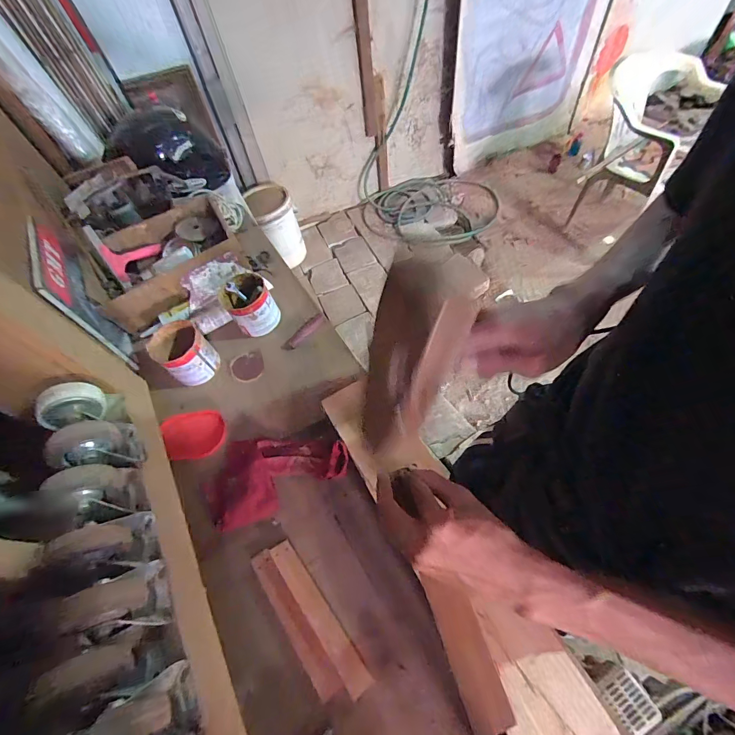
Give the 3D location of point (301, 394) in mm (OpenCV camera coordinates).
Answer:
(-141, 57, 783)

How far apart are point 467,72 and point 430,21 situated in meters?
0.375

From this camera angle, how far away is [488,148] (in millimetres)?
2408

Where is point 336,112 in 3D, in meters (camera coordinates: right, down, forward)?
(-0.157, -1.309, 1.877)

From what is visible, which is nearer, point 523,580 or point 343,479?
point 523,580

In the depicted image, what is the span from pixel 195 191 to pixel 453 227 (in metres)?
1.513

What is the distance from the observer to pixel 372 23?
166.9 cm

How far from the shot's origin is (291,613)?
548 millimetres

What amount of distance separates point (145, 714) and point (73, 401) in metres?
0.349

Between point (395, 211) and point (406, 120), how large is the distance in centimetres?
47.6

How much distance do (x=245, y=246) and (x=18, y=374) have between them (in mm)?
627

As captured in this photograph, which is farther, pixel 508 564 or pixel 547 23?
pixel 547 23

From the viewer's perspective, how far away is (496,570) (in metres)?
0.291

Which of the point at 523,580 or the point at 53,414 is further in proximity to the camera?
the point at 53,414

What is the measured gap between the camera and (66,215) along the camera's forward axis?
2.928 ft

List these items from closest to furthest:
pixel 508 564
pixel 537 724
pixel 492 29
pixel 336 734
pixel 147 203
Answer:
pixel 508 564 → pixel 537 724 → pixel 336 734 → pixel 147 203 → pixel 492 29

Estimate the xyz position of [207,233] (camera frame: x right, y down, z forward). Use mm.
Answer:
(-403, -336, 919)

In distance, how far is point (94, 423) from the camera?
1.461 ft

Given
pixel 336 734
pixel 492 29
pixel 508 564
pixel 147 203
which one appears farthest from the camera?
pixel 492 29

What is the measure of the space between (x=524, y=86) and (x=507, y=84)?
130 millimetres

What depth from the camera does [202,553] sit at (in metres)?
0.604

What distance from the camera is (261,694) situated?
49.9cm

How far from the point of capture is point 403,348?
0.276m
